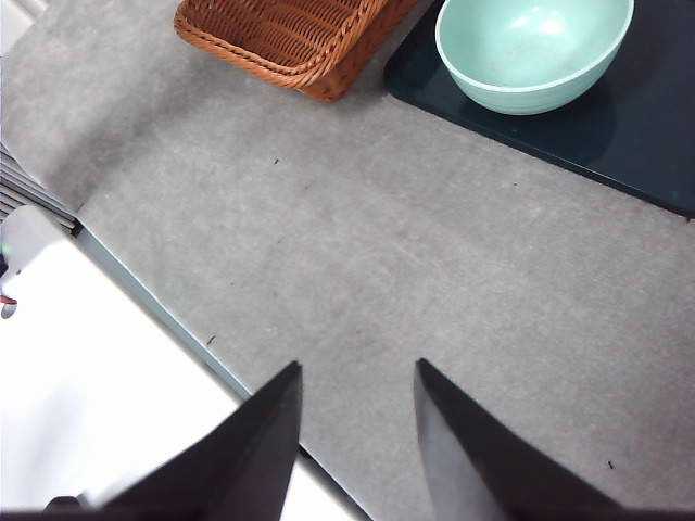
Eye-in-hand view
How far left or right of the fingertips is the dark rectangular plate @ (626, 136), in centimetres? Right: 17.6 cm.
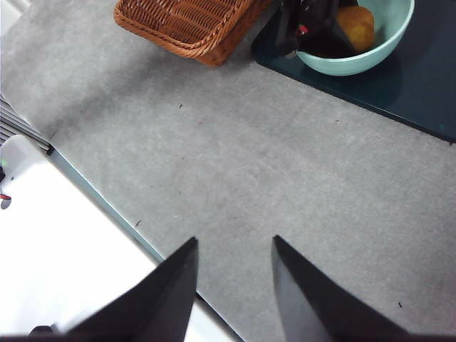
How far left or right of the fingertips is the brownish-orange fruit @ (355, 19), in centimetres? Right: 11.8 cm.
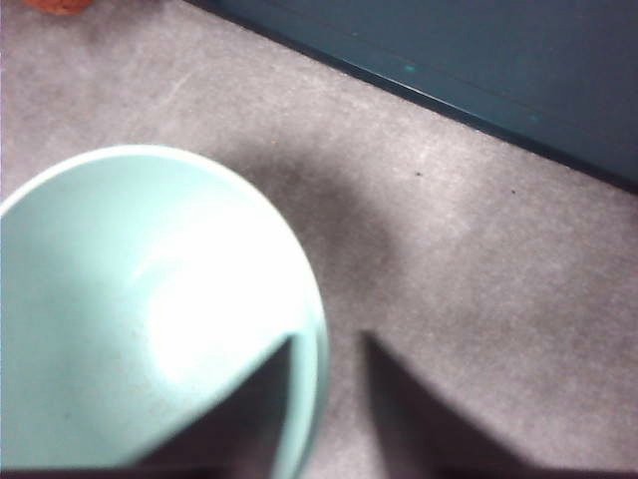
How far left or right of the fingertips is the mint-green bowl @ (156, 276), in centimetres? Left: 6.7 cm.
